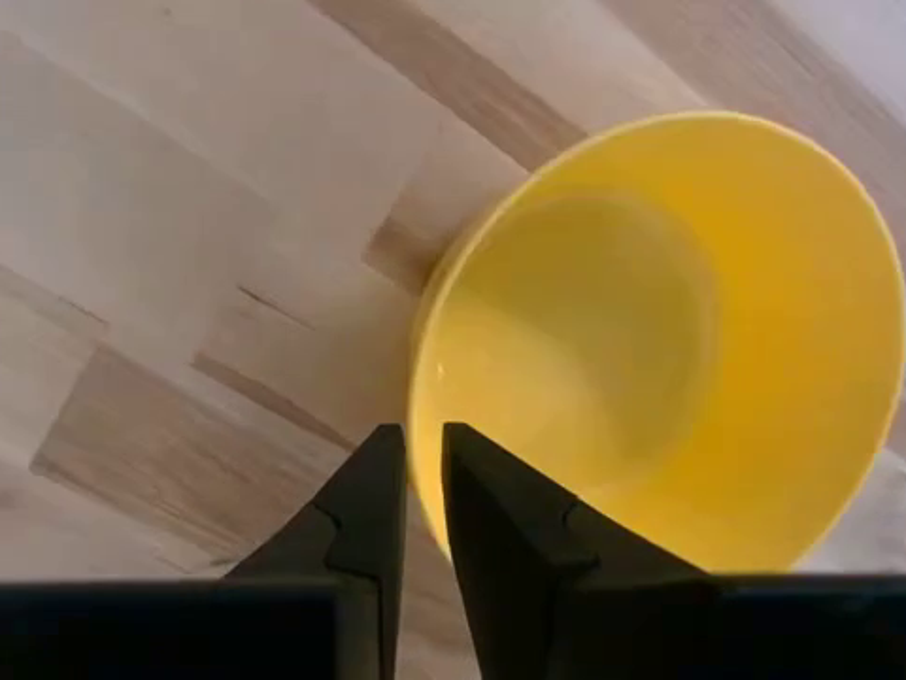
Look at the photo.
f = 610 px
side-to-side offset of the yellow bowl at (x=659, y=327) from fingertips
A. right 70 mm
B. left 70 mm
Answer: A
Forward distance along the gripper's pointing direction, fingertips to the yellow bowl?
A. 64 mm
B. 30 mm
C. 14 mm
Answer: A
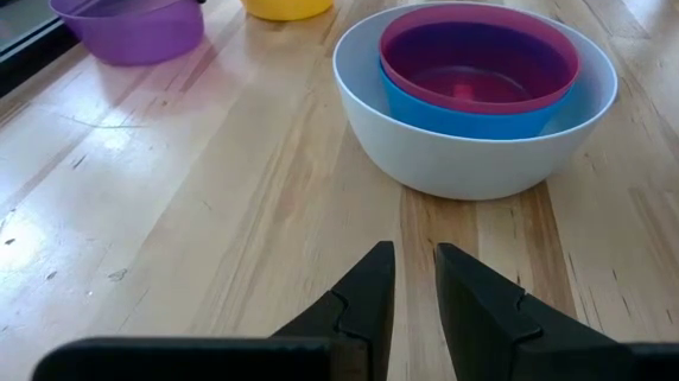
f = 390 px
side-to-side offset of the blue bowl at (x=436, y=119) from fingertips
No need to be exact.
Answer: right 17 mm
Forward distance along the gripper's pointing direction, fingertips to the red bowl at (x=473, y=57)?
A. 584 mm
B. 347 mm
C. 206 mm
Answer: C
